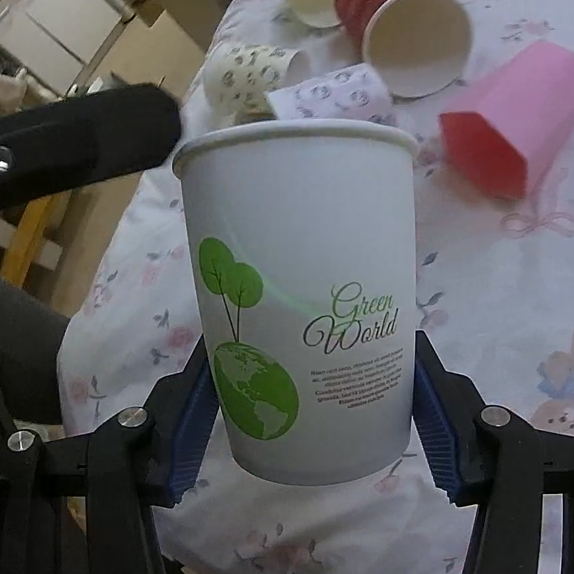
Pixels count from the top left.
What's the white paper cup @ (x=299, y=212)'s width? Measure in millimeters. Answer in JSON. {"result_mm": 52}
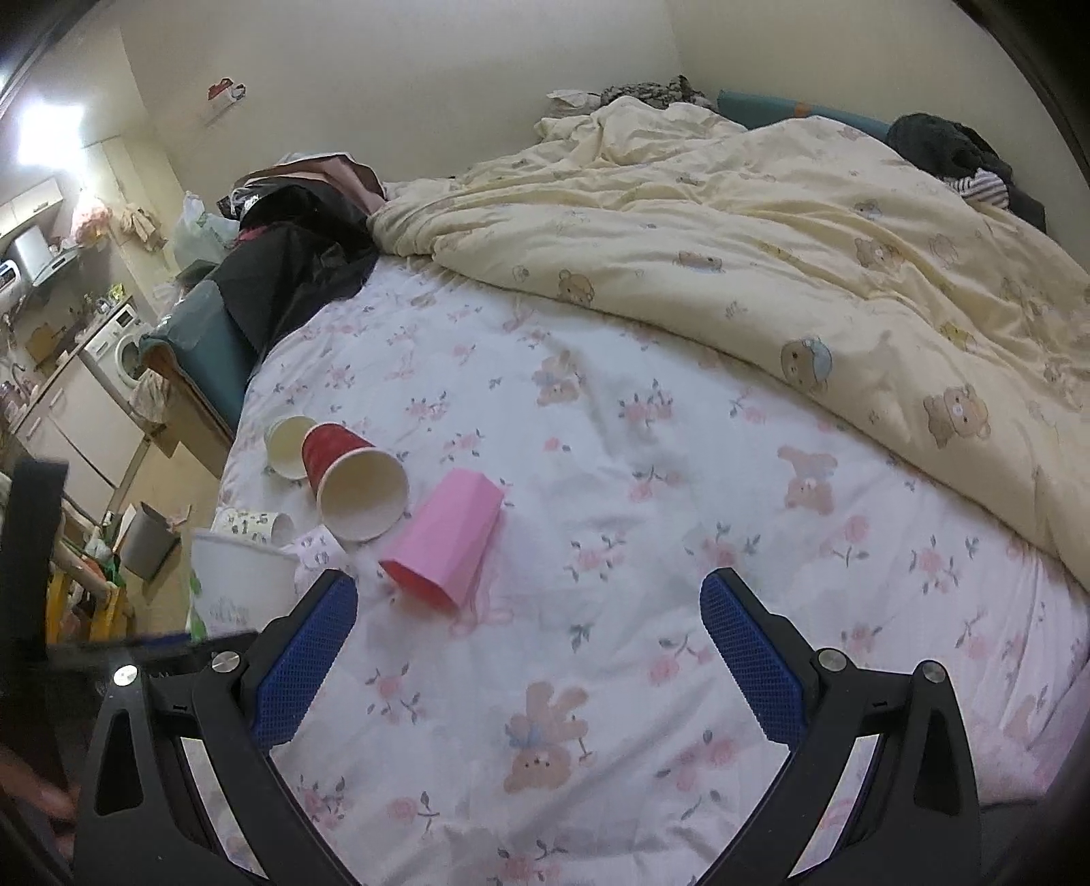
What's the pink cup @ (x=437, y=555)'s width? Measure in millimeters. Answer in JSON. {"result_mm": 59}
